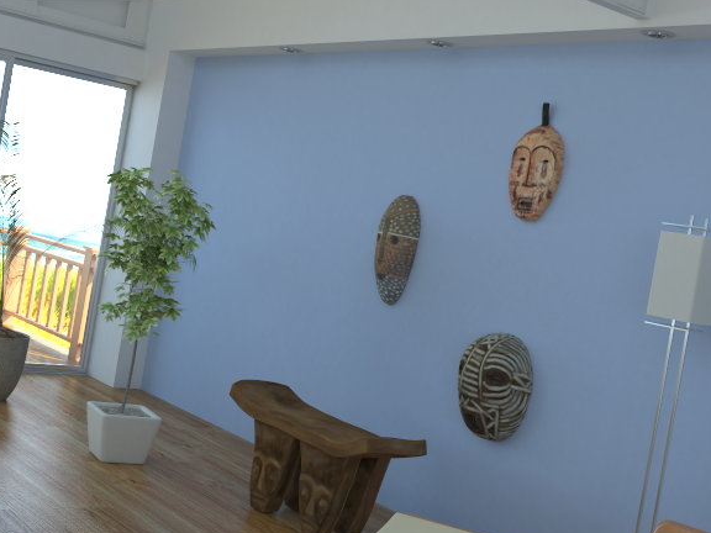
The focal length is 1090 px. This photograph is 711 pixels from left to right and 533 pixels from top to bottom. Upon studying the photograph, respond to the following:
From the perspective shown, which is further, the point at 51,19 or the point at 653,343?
the point at 51,19

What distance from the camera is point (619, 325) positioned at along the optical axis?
171 inches

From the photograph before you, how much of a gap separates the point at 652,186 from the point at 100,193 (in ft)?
13.4

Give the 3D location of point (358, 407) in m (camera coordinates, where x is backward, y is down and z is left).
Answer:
(-5.46, 0.70, -0.01)

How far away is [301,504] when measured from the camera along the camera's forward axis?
4.54 meters

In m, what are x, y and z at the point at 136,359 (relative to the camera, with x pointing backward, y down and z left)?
(-7.08, 0.61, 1.43)

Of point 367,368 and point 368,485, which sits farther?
point 367,368

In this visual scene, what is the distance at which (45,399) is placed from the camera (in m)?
6.25

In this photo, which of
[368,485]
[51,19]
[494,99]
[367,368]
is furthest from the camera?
[51,19]

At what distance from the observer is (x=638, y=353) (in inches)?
168

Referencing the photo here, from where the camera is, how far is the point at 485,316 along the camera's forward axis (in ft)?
16.0

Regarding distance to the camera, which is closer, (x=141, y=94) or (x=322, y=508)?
(x=322, y=508)

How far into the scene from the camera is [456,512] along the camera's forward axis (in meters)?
4.89

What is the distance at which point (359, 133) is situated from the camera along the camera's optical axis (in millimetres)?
5681

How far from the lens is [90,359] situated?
287 inches

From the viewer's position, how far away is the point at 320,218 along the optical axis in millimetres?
5858

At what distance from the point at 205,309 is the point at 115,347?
0.81 metres

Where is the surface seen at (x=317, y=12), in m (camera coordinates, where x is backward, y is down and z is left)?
(-5.74, -1.34, 0.20)

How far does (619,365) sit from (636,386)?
11 centimetres

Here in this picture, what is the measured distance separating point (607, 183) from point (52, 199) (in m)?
3.92

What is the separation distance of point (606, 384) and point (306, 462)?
124cm

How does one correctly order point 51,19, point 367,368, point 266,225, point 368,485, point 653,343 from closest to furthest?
point 653,343, point 368,485, point 367,368, point 266,225, point 51,19

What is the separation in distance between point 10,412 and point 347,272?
6.39ft
